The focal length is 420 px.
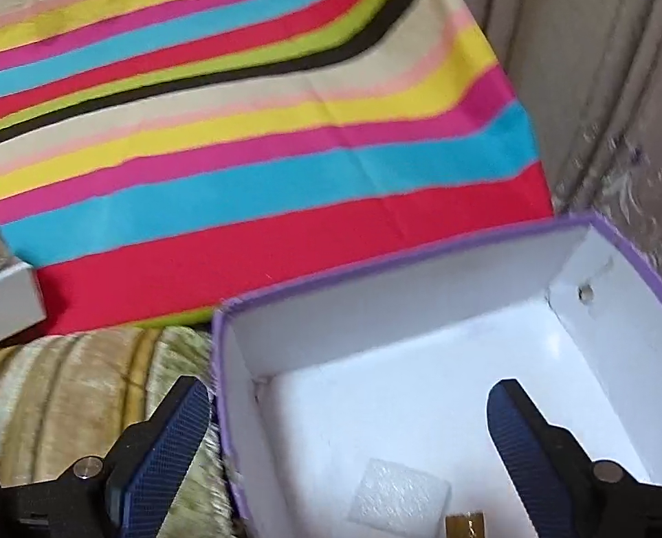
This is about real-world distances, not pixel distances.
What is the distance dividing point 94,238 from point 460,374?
0.305 metres

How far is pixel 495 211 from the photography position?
304mm

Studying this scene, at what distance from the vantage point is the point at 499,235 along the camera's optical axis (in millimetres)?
277

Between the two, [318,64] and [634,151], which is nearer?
[318,64]

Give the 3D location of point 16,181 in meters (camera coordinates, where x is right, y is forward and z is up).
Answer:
(-0.310, 0.326, 0.084)

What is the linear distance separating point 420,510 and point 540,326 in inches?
8.03

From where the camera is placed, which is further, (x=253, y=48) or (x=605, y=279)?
(x=253, y=48)

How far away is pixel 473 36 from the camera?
0.352 metres

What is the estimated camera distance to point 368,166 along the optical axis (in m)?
0.333

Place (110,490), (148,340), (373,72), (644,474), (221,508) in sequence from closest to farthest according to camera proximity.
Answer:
(110,490) < (221,508) < (148,340) < (644,474) < (373,72)

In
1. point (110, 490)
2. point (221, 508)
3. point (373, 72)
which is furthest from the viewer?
point (373, 72)

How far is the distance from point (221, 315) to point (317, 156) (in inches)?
6.67

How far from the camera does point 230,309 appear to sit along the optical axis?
9.32 inches

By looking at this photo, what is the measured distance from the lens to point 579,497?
0.059 metres

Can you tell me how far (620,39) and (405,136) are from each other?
736 millimetres

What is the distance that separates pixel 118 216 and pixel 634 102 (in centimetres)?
98.2

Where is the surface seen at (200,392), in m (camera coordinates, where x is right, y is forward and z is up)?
(-0.035, 0.105, -0.033)

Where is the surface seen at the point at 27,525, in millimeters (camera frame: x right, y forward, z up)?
(-56, 52, -47)

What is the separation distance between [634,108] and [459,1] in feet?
2.144

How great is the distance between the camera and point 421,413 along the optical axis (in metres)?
0.306

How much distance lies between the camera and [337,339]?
0.306m

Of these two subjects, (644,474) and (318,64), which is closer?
(644,474)

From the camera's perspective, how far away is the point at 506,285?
1.097 ft
